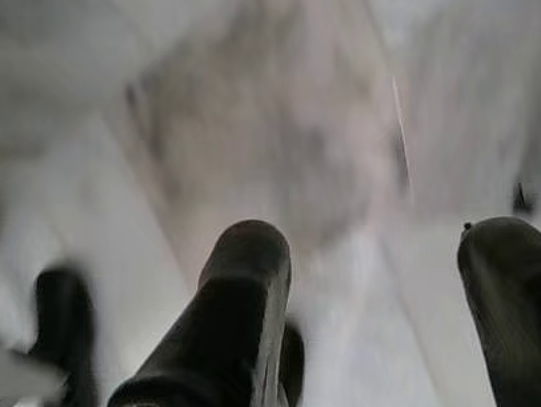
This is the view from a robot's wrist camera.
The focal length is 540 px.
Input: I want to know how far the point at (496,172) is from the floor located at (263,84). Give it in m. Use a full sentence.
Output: The vector from the point at (496,172) to the floor located at (263,84) has a length of 0.296 meters.
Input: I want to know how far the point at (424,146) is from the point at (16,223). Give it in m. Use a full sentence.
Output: The vector from the point at (424,146) to the point at (16,223) has a length of 0.518 meters.
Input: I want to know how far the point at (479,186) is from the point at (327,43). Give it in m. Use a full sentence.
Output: The vector from the point at (479,186) to the point at (327,43) has a length of 0.248 meters.
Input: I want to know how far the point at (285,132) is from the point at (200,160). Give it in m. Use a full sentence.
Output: The vector from the point at (285,132) to the point at (200,160) has a length of 0.110 meters.
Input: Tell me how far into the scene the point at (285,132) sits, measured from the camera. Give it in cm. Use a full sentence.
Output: The distance from the camera to the point at (285,132) is 64.9 centimeters.
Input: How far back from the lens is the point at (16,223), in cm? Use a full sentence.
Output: Seen from the camera, the point at (16,223) lies at a depth of 69.1 centimeters.
